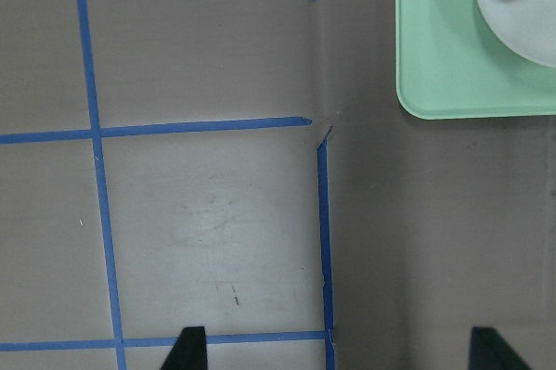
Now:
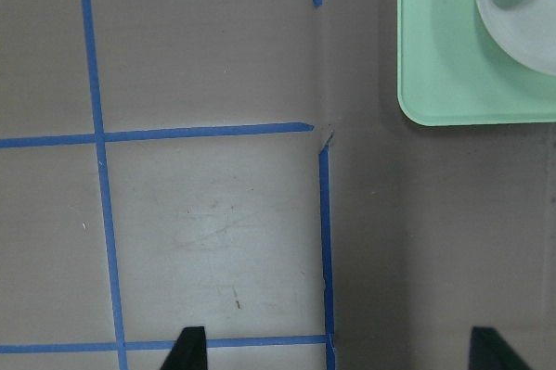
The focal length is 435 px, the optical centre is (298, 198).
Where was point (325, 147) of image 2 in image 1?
[323, 142]
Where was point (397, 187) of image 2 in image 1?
[396, 181]
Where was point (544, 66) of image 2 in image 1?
[543, 58]
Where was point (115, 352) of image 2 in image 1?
[113, 350]
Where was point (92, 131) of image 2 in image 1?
[88, 126]
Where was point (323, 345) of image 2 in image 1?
[322, 341]
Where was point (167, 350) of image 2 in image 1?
[166, 348]
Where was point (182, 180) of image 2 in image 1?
[179, 175]
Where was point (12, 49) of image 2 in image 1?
[7, 44]
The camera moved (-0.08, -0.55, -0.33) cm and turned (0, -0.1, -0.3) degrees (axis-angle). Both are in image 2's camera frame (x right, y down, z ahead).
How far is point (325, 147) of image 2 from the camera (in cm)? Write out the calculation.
In image 1: (323, 142)
Lens distortion: small
Without the rotation = (323, 142) rotated by (0, 0.1, 0.3) degrees = (324, 142)
Disparity in y = 142 - 147 = -5 px, too small to triangulate
Estimated depth ≈ 46.7 cm
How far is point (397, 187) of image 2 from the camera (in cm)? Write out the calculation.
In image 1: (396, 181)
Lens distortion: small
Without the rotation = (396, 181) rotated by (0, 0.1, 0.3) degrees = (397, 182)
Disparity in y = 182 - 187 = -5 px, too small to triangulate
Estimated depth ≈ 47.1 cm
